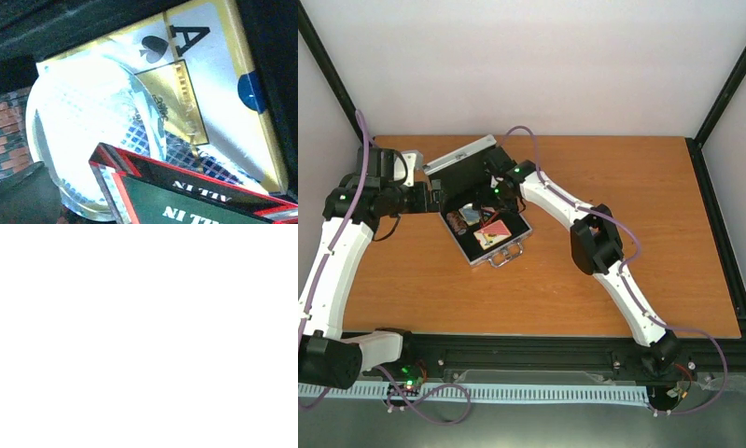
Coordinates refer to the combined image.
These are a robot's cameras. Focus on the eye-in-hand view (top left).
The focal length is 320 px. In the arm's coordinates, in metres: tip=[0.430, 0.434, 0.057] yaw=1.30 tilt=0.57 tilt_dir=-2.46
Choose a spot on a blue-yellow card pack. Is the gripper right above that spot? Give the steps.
Blue-yellow card pack: pixel (210, 74)
Spot straight below the gripper: (192, 176)
Error right in the picture ≈ 0.001 m
Error up in the picture ≈ 0.029 m
Picture right, in the arm's axes = (cos(yaw), sin(yaw)) = (cos(1.30), sin(1.30)) = (0.267, 0.964)
Picture up, in the arm's axes = (-sin(yaw), cos(yaw)) = (-0.964, 0.267)
Move = error right × picture right + error up × picture up = 0.001 × (0.267, 0.964) + 0.029 × (-0.964, 0.267) = (-0.028, 0.009) m
Goal = tip + move = (0.430, 0.434) + (-0.028, 0.009) = (0.402, 0.443) m
Length of the move = √((-0.028)² + 0.009²) = 0.029 m
Lined up (within 0.02 m)? 0.029 ≥ 0.02, so no
